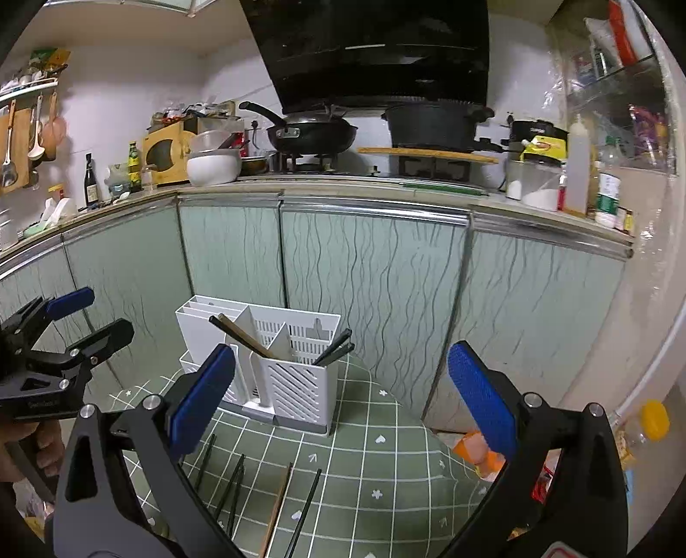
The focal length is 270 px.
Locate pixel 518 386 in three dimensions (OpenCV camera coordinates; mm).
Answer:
(477, 294, 566)

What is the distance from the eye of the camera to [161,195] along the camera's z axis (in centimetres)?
71.3

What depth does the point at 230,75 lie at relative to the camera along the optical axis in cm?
109.2

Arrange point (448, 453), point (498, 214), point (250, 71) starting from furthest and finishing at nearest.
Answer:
point (250, 71), point (498, 214), point (448, 453)

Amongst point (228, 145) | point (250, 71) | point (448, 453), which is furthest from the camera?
point (250, 71)

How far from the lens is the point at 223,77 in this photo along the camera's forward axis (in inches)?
43.64

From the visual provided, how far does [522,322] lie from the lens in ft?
1.655

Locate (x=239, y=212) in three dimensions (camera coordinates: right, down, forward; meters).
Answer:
(-0.290, -0.187, 0.691)

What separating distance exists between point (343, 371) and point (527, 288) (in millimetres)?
430

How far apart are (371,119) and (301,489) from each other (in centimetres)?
121.4

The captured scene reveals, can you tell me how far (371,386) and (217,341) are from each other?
0.288 metres

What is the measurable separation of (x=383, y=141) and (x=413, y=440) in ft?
3.491

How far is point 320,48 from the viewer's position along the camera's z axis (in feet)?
2.392

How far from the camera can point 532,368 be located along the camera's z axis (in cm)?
53.3

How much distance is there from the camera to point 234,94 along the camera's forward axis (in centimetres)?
113.7

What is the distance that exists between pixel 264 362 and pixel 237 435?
17.2cm

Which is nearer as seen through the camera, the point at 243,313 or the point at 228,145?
the point at 243,313

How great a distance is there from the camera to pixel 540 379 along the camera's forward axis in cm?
53.4

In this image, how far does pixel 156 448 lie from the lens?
47mm

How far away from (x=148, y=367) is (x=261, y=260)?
24.11 inches

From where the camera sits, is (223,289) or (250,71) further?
(250,71)

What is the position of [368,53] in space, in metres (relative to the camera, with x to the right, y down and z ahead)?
(0.095, -0.824, 0.713)

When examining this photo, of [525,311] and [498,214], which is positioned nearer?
[498,214]
